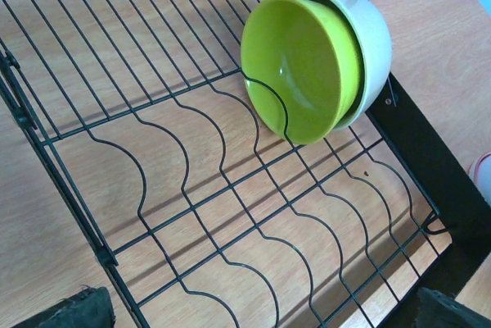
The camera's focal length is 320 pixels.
Q1. Hey, is the white bowl seen at [364, 16] within 0.14 m of your fingertips right now? Format: JSON
A1. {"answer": false}

Q2. How far must the end effector move forward until its tips are level with the yellow-green bowl seen at [300, 49], in metres? Format: JSON
A2. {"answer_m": 0.236}

Q3. Which way and how far, horizontally and vertically, to line the fingers up with the yellow-green bowl seen at [300, 49], in metres? Format: JSON Count right and down as positive.
A3. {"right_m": 0.032, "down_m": -0.064}

